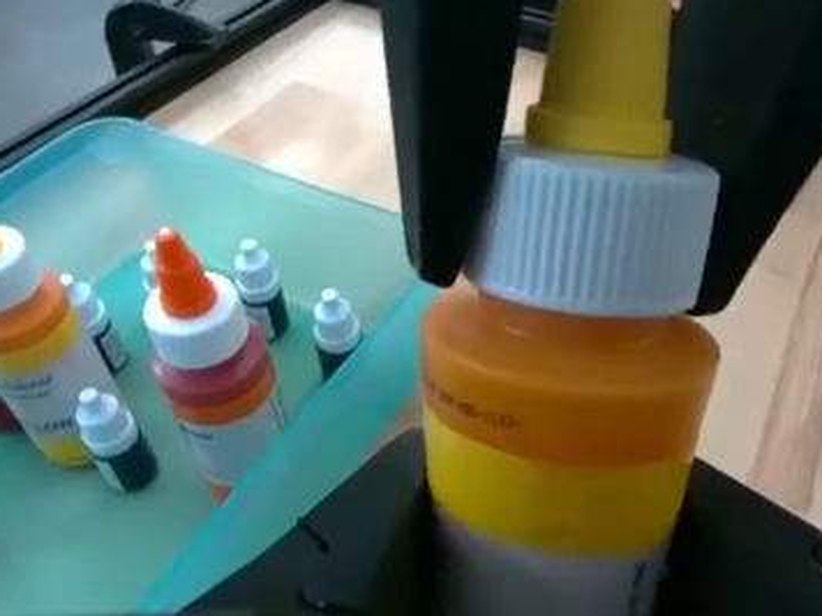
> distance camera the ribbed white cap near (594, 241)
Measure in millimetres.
I'd say 71 millimetres.
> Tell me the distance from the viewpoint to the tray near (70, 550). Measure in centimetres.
Close to 26.6 centimetres.
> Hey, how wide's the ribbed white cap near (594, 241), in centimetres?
Around 1.5 centimetres across.
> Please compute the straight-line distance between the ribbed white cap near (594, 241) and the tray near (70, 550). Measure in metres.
0.264 metres
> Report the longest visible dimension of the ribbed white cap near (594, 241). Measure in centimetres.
Probably 2.2 centimetres.
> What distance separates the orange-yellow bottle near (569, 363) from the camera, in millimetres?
About 75 millimetres.
